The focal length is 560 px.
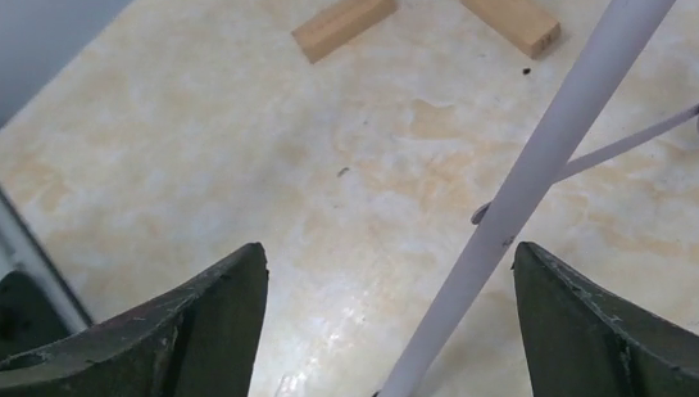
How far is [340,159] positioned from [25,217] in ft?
0.856

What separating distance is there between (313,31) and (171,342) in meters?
0.343

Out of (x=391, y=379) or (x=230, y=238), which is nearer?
(x=391, y=379)

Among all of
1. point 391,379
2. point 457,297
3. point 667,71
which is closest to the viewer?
point 457,297

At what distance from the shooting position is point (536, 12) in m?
0.341

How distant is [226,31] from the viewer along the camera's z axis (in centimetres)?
45.7

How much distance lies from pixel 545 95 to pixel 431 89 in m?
0.074

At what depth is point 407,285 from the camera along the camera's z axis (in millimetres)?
317

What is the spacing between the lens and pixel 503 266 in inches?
11.82

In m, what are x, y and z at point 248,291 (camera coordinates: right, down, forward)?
(-0.023, 0.021, 0.131)

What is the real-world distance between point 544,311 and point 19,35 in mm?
568

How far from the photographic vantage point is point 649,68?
0.312m

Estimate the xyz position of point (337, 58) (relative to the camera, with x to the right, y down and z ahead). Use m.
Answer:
(-0.008, -0.102, 0.403)

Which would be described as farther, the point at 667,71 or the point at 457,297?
the point at 667,71

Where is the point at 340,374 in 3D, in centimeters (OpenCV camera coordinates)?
(-0.4, 9.7, 31.1)

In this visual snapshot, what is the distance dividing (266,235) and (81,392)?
300mm

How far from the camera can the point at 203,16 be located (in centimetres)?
47.5

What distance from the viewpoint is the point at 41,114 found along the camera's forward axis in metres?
0.497

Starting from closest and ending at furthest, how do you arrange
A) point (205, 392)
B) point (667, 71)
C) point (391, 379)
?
point (205, 392) → point (391, 379) → point (667, 71)

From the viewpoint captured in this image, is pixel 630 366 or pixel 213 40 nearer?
pixel 630 366

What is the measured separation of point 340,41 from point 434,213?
0.509ft

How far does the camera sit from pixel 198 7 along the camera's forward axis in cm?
48.2

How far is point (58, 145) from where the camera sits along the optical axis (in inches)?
18.64
